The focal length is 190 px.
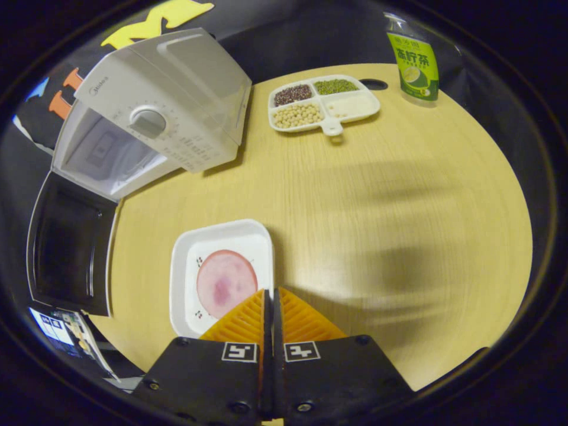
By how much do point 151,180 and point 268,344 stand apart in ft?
1.207

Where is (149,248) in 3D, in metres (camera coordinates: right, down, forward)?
(-0.226, 0.068, 0.255)

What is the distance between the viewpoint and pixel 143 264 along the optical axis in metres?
0.248

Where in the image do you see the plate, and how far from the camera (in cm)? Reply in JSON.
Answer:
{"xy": [232, 236], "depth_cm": 19.2}

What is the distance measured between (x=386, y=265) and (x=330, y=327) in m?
0.083

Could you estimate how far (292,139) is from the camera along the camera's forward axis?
230 mm

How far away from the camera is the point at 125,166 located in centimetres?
31.9

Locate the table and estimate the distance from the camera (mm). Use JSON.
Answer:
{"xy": [358, 194], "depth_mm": 173}

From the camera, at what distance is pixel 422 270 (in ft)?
0.407

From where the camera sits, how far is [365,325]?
4.82 inches

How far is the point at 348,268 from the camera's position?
0.493 feet

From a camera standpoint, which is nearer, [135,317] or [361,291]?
[361,291]

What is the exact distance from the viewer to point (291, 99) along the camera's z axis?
9.85 inches

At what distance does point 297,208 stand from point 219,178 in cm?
12.9

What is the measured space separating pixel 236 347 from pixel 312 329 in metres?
0.045

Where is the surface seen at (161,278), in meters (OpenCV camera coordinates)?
(-0.179, 0.111, 0.221)

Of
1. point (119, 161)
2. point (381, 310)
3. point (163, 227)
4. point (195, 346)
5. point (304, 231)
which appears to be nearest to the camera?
point (195, 346)

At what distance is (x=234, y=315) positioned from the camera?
3.95 inches
